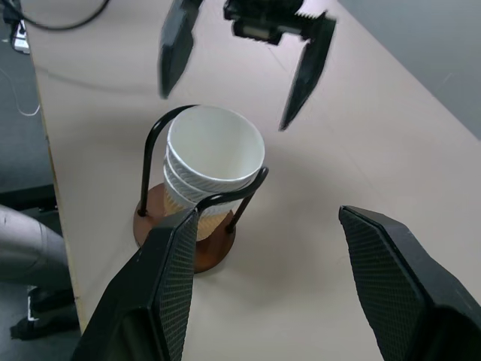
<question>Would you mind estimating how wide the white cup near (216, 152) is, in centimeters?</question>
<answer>around 6.8 cm</answer>
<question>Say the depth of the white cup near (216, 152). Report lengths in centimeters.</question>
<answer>around 23.1 cm</answer>
